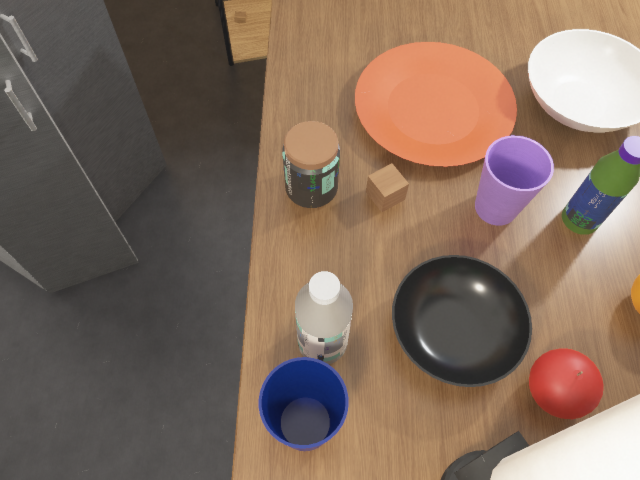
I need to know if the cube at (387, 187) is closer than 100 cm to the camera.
Yes

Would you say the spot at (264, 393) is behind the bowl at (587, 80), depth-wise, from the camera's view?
No

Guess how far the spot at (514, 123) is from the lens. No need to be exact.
About 84 cm from the camera.

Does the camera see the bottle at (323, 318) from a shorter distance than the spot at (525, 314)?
Yes

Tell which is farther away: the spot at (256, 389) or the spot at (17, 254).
the spot at (17, 254)

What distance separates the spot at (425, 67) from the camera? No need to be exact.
The spot at (425, 67) sits about 91 cm away.

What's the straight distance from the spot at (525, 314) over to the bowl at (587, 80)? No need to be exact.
approx 44 cm

